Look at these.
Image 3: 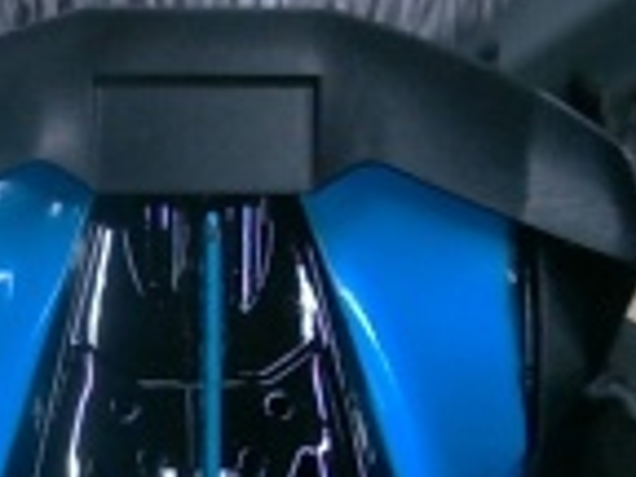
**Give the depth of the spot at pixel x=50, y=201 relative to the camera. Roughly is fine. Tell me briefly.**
7 cm, roughly.

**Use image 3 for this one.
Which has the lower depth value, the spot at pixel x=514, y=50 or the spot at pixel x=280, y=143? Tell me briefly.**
Closer: the spot at pixel x=280, y=143

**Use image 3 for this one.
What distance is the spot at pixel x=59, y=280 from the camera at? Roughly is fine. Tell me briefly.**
That's 7 cm.

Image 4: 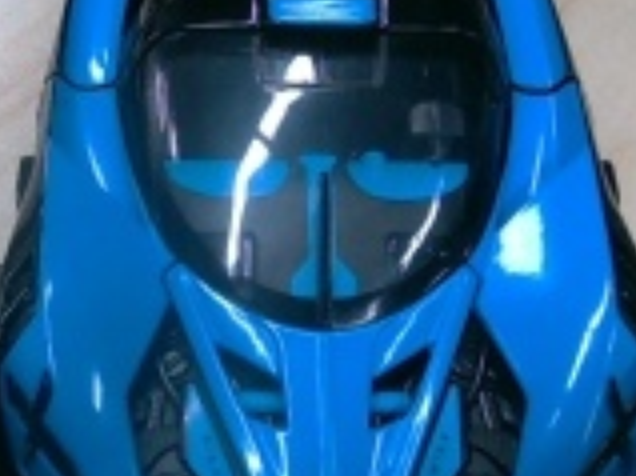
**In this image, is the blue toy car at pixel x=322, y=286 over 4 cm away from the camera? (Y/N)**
Y

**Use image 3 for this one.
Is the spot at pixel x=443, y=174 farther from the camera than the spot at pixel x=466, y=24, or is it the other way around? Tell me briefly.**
The spot at pixel x=466, y=24 lies farther out.

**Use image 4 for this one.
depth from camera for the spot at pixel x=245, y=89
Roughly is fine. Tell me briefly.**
9 cm from the camera.

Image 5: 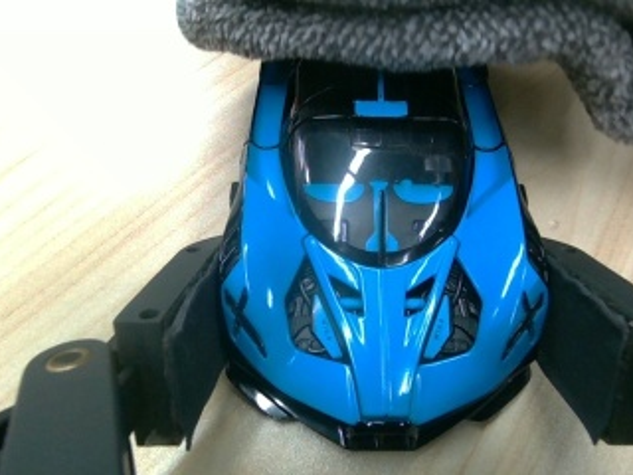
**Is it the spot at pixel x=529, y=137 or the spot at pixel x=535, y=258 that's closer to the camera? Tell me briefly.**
the spot at pixel x=535, y=258

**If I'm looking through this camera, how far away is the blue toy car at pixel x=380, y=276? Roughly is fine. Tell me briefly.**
It's 8 cm away.

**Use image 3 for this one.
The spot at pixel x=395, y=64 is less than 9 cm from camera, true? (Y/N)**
Y

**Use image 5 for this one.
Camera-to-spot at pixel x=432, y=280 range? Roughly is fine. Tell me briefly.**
It's 8 cm away.

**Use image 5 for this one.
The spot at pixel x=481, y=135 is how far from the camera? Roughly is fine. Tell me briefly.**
9 cm from the camera.

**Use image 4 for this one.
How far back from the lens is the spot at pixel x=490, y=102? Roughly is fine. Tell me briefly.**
About 9 cm from the camera.

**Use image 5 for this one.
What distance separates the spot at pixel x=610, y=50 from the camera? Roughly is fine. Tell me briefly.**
8 cm or so.

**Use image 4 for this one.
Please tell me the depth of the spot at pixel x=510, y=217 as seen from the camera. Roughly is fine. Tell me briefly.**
It's roughly 9 cm from the lens.

